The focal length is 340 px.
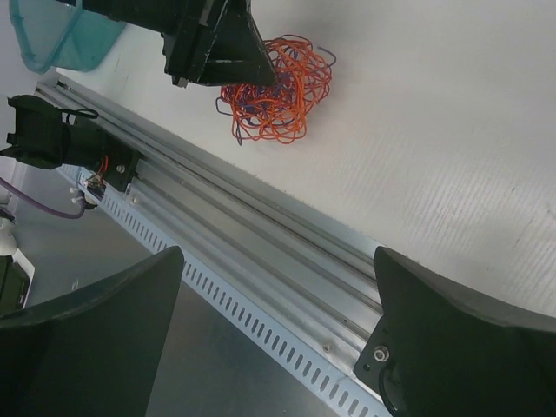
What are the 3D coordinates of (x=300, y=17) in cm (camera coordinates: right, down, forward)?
(1.9, -21.6, 38.0)

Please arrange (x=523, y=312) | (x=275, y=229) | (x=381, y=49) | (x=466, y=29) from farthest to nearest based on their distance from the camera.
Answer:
1. (x=275, y=229)
2. (x=381, y=49)
3. (x=466, y=29)
4. (x=523, y=312)

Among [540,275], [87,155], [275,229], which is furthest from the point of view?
[87,155]

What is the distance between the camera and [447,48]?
0.301 metres

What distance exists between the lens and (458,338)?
2.99 inches

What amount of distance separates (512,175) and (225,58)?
24.7 centimetres

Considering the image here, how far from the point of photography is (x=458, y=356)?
7.6cm

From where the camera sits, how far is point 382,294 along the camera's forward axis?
0.132 metres

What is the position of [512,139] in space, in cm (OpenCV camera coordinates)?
(18.4, -5.7, 27.2)

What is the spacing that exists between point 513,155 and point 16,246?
90.1 cm

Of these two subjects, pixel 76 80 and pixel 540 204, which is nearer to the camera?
pixel 540 204

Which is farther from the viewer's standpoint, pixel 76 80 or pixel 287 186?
pixel 76 80

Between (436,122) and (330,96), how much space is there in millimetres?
110

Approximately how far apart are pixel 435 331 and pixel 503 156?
246 mm

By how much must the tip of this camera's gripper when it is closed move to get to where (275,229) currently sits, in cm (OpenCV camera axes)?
(-0.7, 0.5, 22.9)

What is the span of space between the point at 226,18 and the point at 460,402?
0.251 meters

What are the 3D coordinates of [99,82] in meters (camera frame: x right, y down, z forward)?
(-0.325, -0.224, 0.588)

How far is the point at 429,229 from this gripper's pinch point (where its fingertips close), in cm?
19.9

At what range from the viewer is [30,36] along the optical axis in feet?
1.935

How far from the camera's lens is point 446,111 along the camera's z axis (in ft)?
0.976

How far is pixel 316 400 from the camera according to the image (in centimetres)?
34.2

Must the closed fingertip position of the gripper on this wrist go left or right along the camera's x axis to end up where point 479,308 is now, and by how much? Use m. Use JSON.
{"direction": "right", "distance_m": 0.046}

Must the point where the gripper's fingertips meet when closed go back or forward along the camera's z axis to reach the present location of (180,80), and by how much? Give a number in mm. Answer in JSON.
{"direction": "forward", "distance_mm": 98}

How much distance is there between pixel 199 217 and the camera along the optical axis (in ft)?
1.444

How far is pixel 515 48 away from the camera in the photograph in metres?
0.275

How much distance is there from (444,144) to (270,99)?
167mm

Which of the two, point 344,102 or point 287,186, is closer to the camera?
point 344,102
